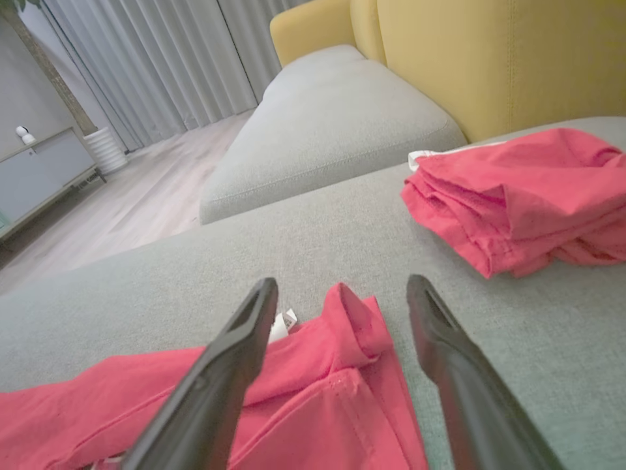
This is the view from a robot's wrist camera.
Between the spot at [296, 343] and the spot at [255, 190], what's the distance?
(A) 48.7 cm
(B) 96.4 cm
A
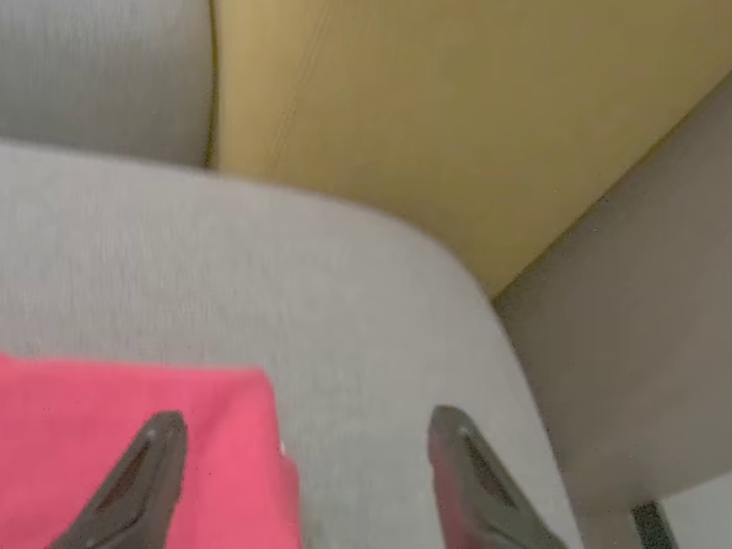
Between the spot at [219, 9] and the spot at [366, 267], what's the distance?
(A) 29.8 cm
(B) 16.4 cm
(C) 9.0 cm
A
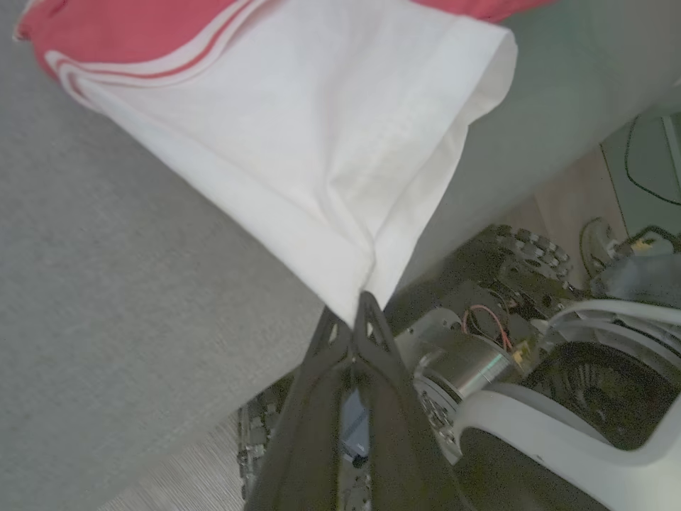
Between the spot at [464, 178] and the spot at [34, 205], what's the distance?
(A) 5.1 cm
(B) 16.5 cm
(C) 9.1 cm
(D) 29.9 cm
D
